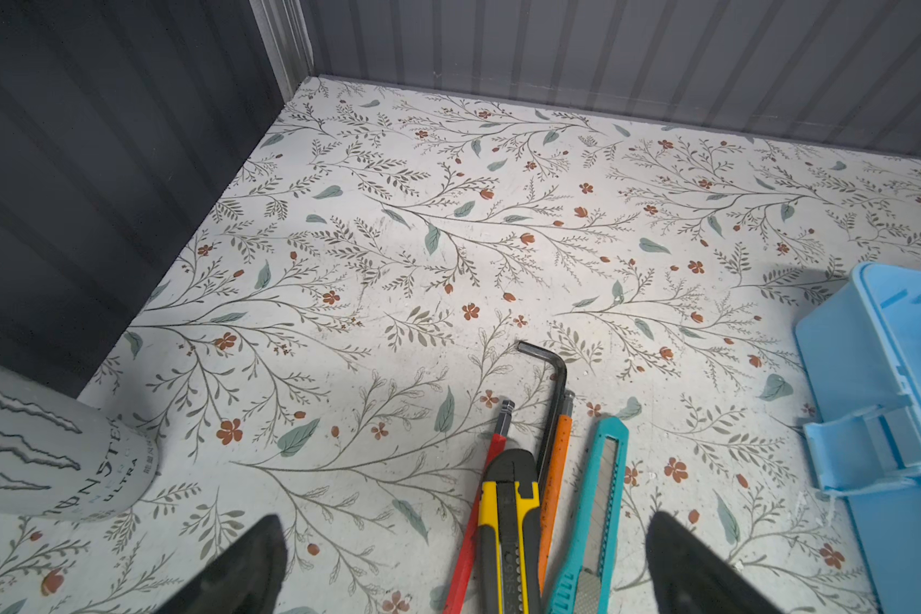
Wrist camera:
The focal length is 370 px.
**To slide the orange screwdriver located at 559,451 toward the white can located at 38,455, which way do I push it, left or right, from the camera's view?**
left

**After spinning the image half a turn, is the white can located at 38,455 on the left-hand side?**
no

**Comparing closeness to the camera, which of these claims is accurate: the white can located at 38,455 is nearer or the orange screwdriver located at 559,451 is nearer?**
the white can is nearer

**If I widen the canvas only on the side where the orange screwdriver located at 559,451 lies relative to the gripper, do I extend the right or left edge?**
right

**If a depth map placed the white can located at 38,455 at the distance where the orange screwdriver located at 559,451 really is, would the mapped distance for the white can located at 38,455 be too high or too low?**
too high

